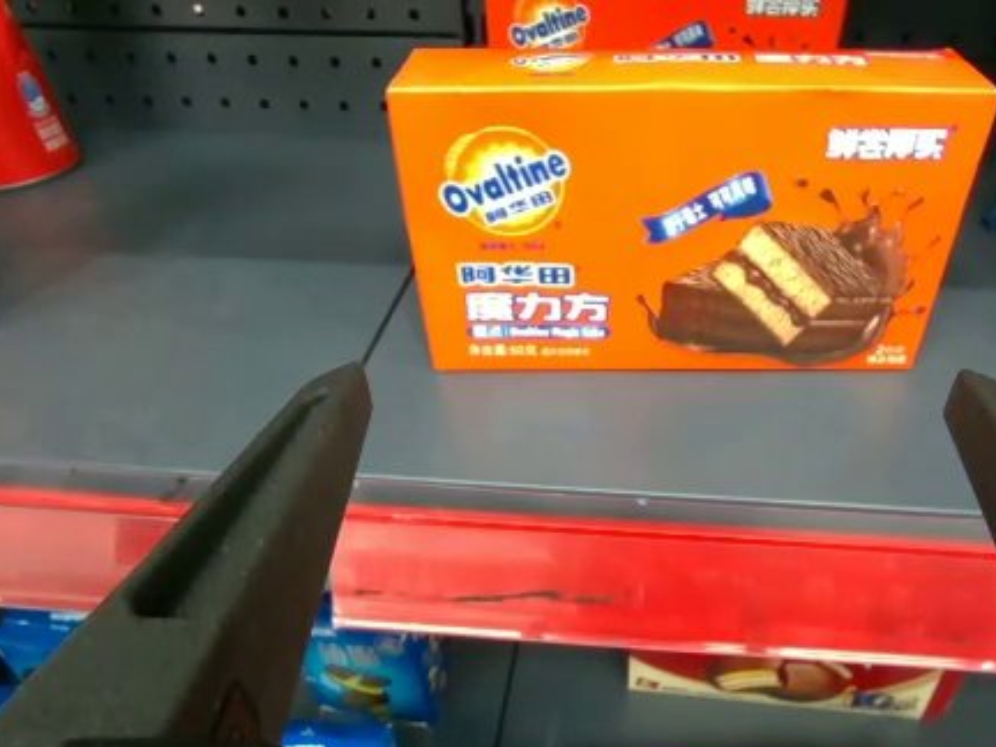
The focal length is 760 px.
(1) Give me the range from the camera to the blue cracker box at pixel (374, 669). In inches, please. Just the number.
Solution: 22.4
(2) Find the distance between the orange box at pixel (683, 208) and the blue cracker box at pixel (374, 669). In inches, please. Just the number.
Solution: 18.3
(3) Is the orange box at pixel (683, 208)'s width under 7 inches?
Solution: yes
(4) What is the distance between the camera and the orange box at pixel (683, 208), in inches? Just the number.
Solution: 9.7
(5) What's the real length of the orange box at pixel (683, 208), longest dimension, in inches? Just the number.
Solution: 7.3
